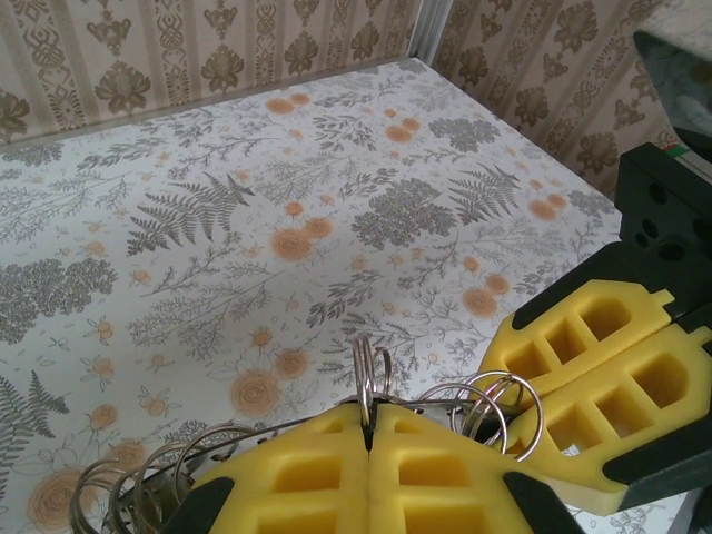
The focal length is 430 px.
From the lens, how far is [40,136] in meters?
0.518

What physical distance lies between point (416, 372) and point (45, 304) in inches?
13.51

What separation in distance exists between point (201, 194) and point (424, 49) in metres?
0.585

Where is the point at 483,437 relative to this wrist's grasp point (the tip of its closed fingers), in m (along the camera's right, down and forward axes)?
(0.031, 0.011, 0.021)

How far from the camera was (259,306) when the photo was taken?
426 millimetres

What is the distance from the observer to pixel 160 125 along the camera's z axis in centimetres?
56.0

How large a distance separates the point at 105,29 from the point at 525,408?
59.8cm

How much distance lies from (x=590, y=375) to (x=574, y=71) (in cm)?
72.6

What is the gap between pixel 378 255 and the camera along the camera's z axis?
49.9cm

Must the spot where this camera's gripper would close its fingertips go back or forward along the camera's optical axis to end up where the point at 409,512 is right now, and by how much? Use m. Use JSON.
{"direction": "back", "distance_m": 0.036}

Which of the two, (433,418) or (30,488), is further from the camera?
(30,488)

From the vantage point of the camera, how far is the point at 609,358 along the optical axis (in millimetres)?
106

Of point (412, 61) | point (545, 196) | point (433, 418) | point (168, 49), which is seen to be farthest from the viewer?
point (412, 61)

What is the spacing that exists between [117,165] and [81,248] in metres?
0.127

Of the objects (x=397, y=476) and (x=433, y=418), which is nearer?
(x=397, y=476)

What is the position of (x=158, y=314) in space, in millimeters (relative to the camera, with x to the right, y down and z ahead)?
(-186, 43, 398)

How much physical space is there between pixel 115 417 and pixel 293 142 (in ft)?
1.309

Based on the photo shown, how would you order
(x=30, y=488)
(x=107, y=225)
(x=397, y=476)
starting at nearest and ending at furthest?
(x=397, y=476) → (x=30, y=488) → (x=107, y=225)

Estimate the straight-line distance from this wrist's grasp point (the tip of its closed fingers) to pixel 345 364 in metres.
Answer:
0.318

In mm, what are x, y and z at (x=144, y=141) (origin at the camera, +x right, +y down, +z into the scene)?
(-268, -156, 534)

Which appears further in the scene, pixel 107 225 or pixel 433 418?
pixel 107 225

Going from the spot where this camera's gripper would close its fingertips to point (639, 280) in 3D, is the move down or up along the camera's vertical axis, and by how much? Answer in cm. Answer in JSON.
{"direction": "up", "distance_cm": 3.1}

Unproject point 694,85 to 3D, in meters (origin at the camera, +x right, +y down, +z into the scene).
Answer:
(0.056, -0.031, 0.072)

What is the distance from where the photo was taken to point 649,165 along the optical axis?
4.79 inches

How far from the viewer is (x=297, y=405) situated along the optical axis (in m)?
0.373

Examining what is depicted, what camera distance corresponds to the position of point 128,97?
22.35 inches

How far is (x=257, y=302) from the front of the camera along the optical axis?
0.428 m
